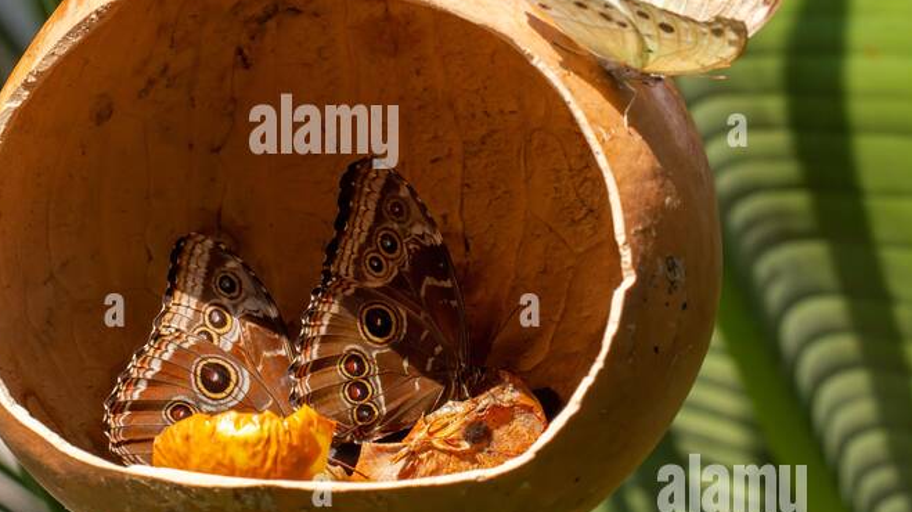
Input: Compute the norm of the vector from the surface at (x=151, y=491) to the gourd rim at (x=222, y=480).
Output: Close to 18 millimeters.
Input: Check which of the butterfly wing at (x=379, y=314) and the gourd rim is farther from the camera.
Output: The butterfly wing is further.
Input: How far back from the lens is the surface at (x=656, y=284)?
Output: The depth is 644 millimeters.
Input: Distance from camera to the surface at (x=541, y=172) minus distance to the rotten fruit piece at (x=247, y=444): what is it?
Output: That's about 126 millimeters.
